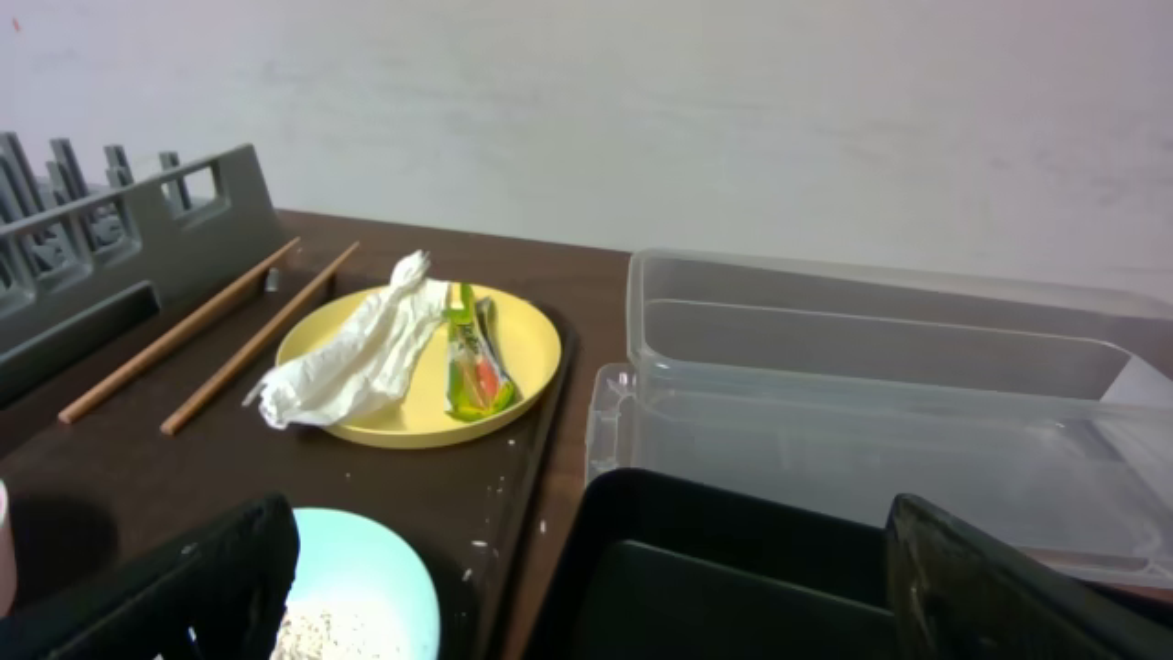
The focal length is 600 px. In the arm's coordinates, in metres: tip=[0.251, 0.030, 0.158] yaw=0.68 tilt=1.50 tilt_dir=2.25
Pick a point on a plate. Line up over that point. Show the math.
Plate: at (413, 424)
Spot straight below the gripper: below the image
Offset right in the image ≈ -0.098 m
Offset up in the image ≈ 0.219 m
Image right, in the arm's axes = (cos(yaw), sin(yaw)) = (cos(0.68), sin(0.68)) = (0.778, 0.629)
Image up, in the arm's axes = (-sin(yaw), cos(yaw)) = (-0.629, 0.778)
Move = offset right × image right + offset up × image up = -0.098 × (0.778, 0.629) + 0.219 × (-0.629, 0.778) = (-0.214, 0.109) m
Target = tip + move = (0.251, 0.030) + (-0.214, 0.109) = (0.037, 0.139) m
Distance to move = √((-0.214)² + 0.109²) = 0.240 m
Lined up already (within 0.02 m)? 0.240 ≥ 0.02, so no
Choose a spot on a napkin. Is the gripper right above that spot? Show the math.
Napkin: at (336, 384)
Spot straight below the gripper: below the image
Offset right in the image ≈ -0.148 m
Offset up in the image ≈ 0.234 m
Image right, in the arm's axes = (cos(yaw), sin(yaw)) = (cos(0.68), sin(0.68)) = (0.778, 0.629)
Image up, in the arm's axes = (-sin(yaw), cos(yaw)) = (-0.629, 0.778)
Move = offset right × image right + offset up × image up = -0.148 × (0.778, 0.629) + 0.234 × (-0.629, 0.778) = (-0.262, 0.089) m
Target = tip + move = (0.251, 0.030) + (-0.262, 0.089) = (-0.011, 0.119) m
Distance to move = √((-0.262)² + 0.089²) = 0.277 m
Lined up (within 0.02 m)? 0.277 ≥ 0.02, so no
